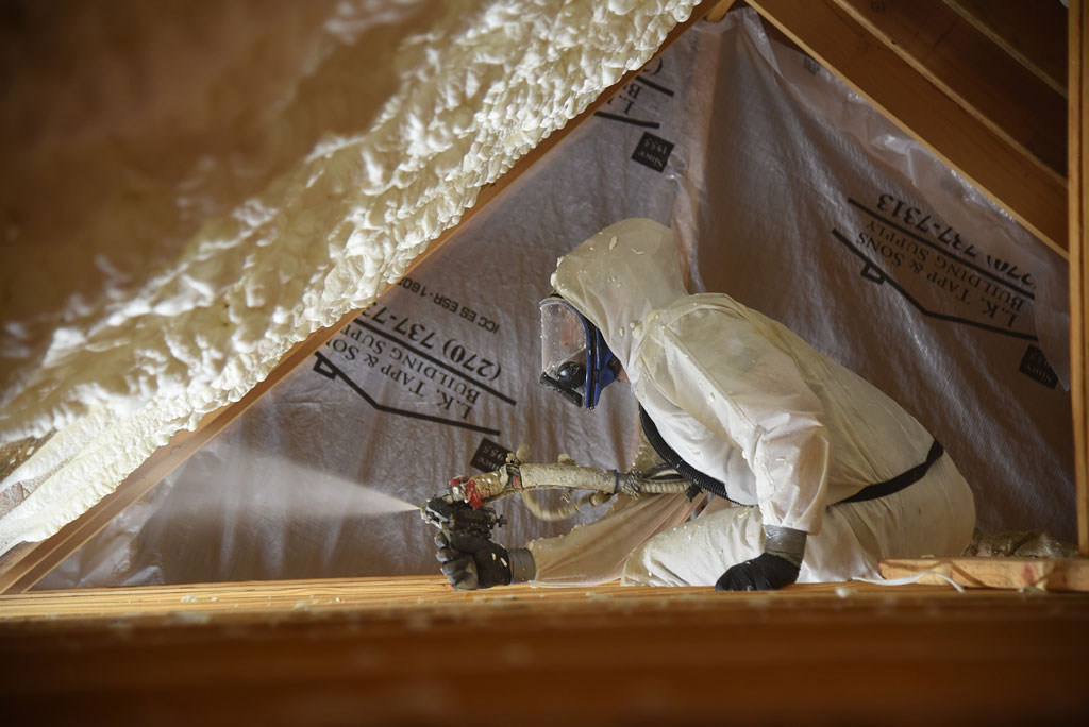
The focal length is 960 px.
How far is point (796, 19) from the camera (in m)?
1.940
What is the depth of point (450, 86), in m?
0.986
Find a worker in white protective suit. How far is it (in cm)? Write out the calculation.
Position in the image: (727, 442)
Edge pixels: (545, 359), (962, 546)
Size in the image = sqrt((962 - 545)**2 + (546 - 359)**2) = 457 px
True size ~ 82.9 cm
Depth = focal length * true size / size in the image = 960 * 82.9 / 457 = 174.1 cm
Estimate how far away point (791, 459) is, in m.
1.491
